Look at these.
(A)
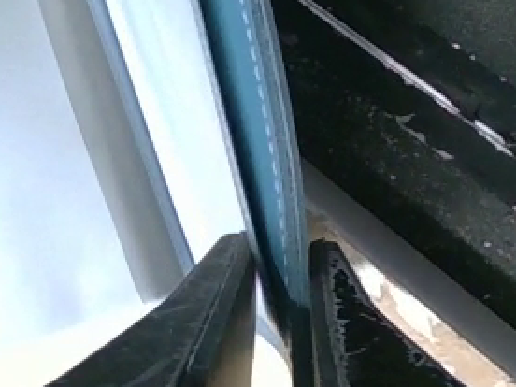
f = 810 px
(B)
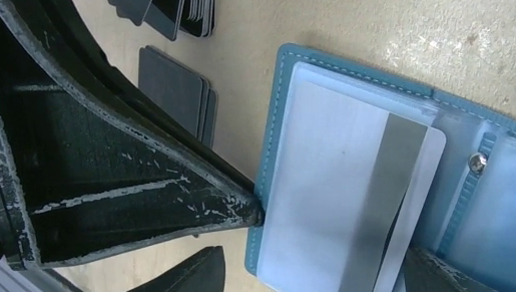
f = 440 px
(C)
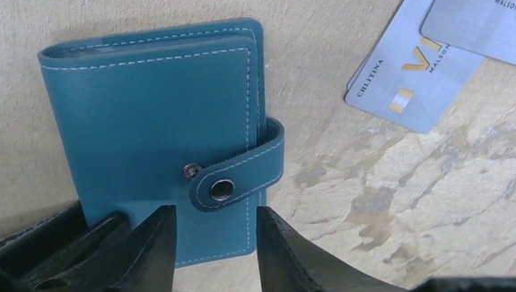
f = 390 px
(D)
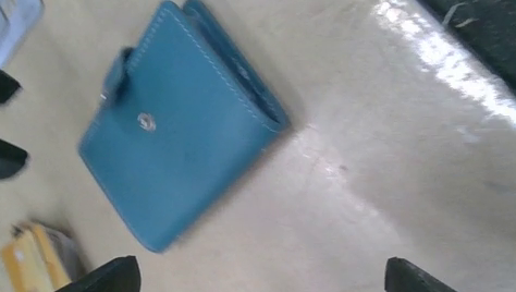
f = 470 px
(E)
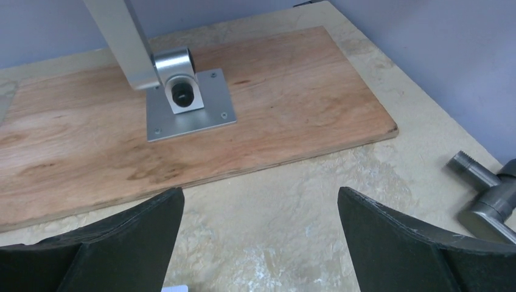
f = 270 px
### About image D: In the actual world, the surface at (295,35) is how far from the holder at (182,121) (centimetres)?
6.2 centimeters

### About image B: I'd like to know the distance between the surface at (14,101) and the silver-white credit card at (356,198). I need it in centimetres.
11.0 centimeters

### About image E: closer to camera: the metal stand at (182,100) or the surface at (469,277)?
the surface at (469,277)

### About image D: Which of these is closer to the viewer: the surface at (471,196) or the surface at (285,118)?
the surface at (471,196)

